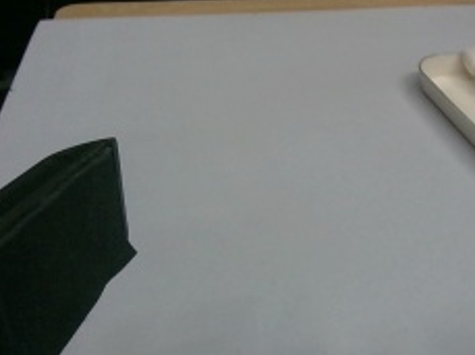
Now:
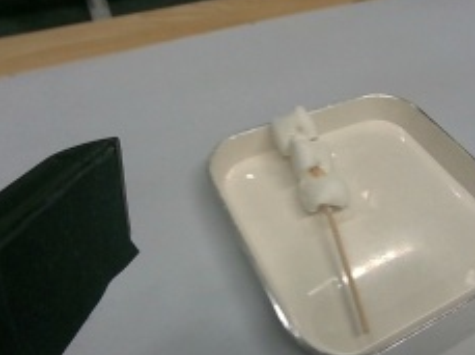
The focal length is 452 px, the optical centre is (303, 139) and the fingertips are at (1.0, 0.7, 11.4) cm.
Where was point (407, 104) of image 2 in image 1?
out of view
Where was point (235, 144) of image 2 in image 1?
[434, 62]
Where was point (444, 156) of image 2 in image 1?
out of view
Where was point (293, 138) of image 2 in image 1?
out of view
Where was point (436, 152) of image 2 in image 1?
out of view
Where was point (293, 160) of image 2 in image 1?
out of view
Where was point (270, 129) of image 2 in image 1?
[462, 55]
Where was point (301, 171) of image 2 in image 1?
out of view
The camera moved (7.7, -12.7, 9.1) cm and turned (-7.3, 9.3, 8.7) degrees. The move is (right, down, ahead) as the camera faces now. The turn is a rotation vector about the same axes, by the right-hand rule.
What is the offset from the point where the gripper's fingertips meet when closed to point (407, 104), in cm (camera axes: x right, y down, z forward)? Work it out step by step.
Same point in image 1: out of view, so can't triangulate
Depth by eye ≈ 31.3 cm
Right of the camera = (x - centre x) · depth / focal length = (407 - 303) · 31.3 / 452 = 7.2 cm
Down from the camera = (y - centre y) · depth / focal length = (104 - 139) · 31.3 / 452 = -2.4 cm
Offset = (right, down, depth) - fingertips = (7.2, -2.4, 31.3) - (1.0, 0.7, 11.4) = (6.2, -3.1, 19.9) cm
Between the fingers? no
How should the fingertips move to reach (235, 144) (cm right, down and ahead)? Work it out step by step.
Same point in image 1: (434, 62)
Lens distortion: small
Corrected for the turn = (434, 62) rotated by (7.3, -9.3, -8.7) degrees = (343, -9)
Disparity in y = -9 - 144 = -153 px
Pixels from centre = -9 - 139 = -148 px
Depth = (focal length · move down - pixels from centre · move ahead) / disparity = (452 · (-12.7) - (-148) · 9.1) / (-153) = (-5740.4 - (-1346.8)) / (-153) = -4393.6 / (-153) = 28.7 cm
Right of the camera = (x - centre x) · depth / focal length = (235 - 303) · 28.7 / 452 = -4.3 cm
Down from the camera = (y - centre y) · depth / focal length = (144 - 139) · 28.7 / 452 = 0.3 cm
Offset = (right, down, depth) - fingertips = (-4.3, 0.3, 28.7) - (1.0, 0.7, 11.4) = (-5.3, -0.4, 17.3) cm
Between the fingers? no
